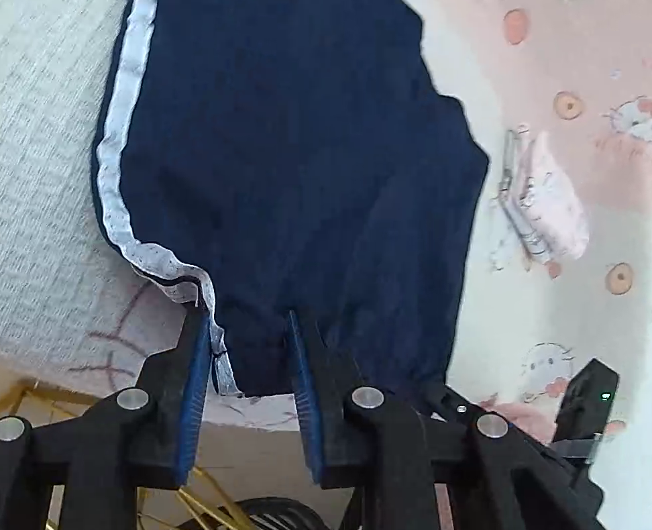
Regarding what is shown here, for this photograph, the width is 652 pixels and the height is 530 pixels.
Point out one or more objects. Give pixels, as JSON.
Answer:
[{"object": "small folded pink-and-white garment", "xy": [544, 197]}]

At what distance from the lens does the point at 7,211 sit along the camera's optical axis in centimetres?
12.3

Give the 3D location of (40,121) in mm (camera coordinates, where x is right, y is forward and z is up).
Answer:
(-112, 129, 56)

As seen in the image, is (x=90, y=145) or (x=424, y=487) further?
(x=90, y=145)

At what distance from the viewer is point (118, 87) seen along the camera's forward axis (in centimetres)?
14.5

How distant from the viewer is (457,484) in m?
0.076

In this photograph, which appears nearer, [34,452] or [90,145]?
[34,452]

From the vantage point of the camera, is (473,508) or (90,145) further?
(90,145)

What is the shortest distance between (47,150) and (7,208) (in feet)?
0.096

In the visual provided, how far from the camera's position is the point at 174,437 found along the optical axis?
7.1cm

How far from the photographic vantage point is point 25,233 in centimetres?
12.9

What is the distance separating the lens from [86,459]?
59mm

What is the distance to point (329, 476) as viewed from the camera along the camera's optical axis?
7.2 centimetres

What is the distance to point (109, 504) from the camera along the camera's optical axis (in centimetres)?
5.1

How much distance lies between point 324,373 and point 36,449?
6.7 cm

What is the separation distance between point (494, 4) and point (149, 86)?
0.624 m

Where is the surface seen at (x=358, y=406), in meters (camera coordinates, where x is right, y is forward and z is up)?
(0.007, 0.082, -0.029)
